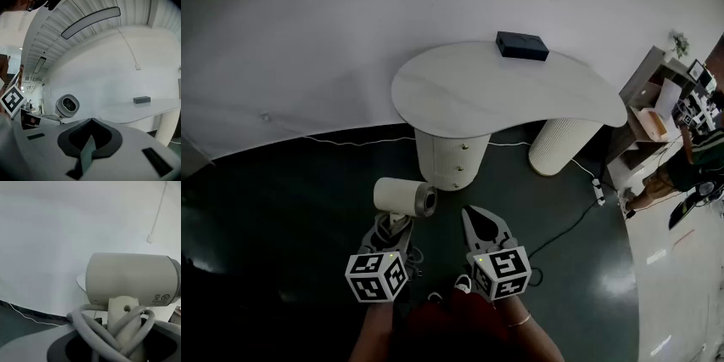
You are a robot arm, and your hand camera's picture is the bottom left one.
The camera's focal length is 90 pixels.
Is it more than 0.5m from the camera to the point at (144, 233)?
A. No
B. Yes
B
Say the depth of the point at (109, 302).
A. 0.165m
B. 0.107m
B
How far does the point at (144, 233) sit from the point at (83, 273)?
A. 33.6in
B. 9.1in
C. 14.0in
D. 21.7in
A
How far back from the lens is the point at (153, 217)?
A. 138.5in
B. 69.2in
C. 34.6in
C
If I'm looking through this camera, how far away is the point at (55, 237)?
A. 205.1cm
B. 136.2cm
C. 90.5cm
C
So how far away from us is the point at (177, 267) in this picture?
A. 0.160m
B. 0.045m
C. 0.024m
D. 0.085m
D
